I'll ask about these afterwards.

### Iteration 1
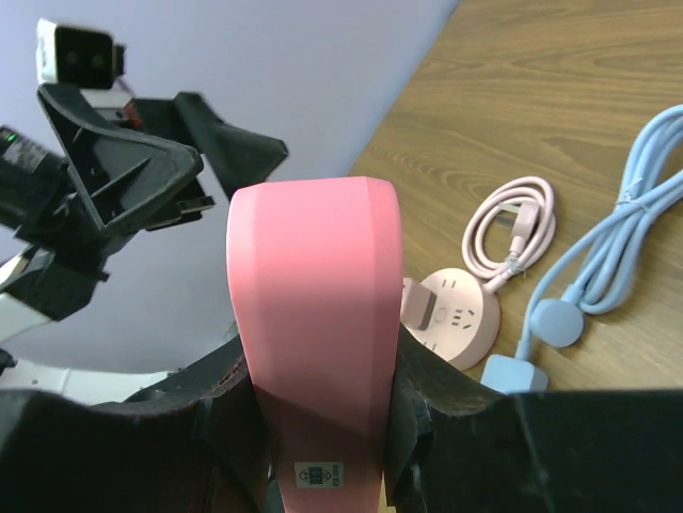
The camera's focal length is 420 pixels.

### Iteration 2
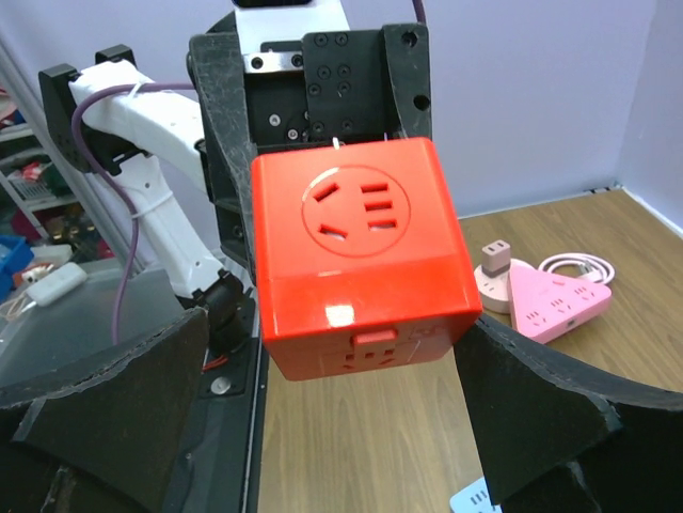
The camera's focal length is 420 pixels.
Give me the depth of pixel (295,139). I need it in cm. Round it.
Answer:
22
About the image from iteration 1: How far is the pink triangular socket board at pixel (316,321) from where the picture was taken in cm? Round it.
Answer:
8
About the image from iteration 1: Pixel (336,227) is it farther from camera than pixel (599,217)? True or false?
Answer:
false
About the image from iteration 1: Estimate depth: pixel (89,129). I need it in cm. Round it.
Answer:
26
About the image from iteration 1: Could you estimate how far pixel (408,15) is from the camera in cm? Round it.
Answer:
75
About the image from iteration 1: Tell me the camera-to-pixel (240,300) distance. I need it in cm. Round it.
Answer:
8
